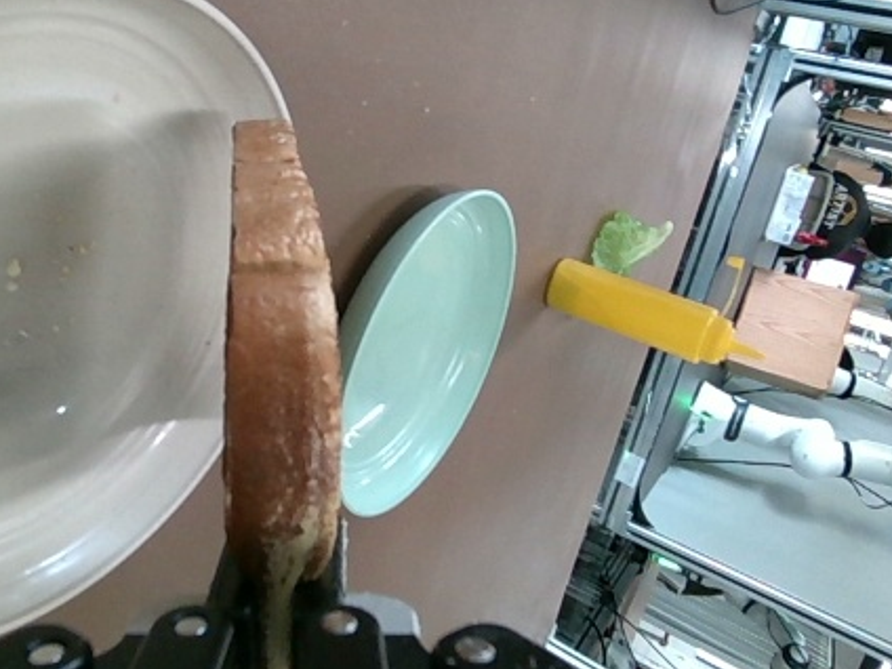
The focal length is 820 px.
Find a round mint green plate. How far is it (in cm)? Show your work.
Position in the image: (423, 318)
Edges: (356, 511), (470, 192)
Size in pixels = √((470 - 356)² + (511 - 192)²) = 339 px
True size ≈ 19.1 cm
Distance = focal length · true size / size in pixels = 820 · 19.1 / 339 = 46.2 cm
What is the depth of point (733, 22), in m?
1.080
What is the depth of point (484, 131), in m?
0.508
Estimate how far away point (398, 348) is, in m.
0.483
